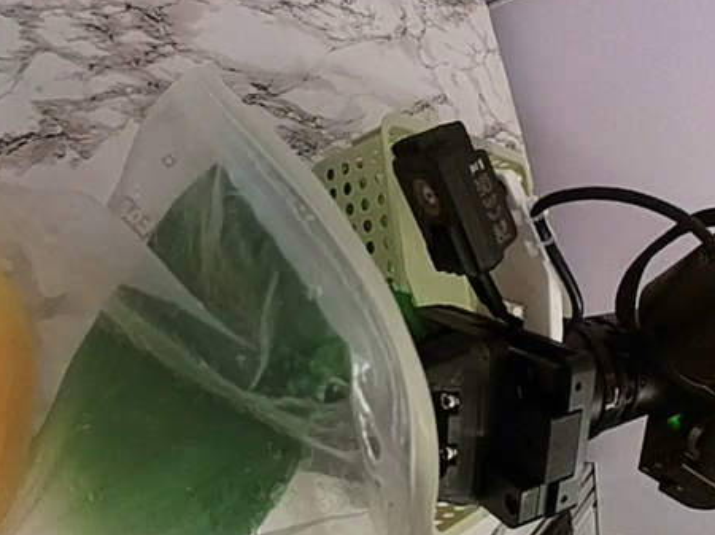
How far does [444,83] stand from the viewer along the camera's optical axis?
56.7cm

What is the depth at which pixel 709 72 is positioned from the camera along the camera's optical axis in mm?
544

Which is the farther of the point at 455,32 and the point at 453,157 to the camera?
the point at 455,32

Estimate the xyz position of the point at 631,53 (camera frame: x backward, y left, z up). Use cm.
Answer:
(-60.8, -35.8, 28.8)

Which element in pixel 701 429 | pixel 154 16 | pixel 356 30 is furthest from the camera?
pixel 356 30

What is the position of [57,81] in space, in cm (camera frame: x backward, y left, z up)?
(-26.9, 17.5, 11.0)

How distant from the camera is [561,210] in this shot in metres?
0.704

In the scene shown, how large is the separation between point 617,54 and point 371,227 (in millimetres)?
495

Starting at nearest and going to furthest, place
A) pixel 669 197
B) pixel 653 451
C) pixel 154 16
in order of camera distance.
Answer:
pixel 653 451 → pixel 154 16 → pixel 669 197

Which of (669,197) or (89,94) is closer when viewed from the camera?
(89,94)

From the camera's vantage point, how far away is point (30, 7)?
0.847 ft

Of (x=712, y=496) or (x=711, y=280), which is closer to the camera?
(x=711, y=280)

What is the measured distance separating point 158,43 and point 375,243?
0.201m

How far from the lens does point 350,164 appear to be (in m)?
0.369

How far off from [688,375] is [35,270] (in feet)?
1.021

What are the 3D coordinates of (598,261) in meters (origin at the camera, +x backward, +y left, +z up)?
(-0.676, -0.325, 0.011)

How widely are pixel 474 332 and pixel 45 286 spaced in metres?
0.210

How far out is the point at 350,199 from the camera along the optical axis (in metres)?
0.373

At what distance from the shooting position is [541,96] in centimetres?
70.1

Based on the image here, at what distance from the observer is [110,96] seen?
29.4 cm

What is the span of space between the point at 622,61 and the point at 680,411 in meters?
0.563

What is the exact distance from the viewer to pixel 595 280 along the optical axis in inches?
26.83

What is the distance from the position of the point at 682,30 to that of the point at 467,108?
31.4cm
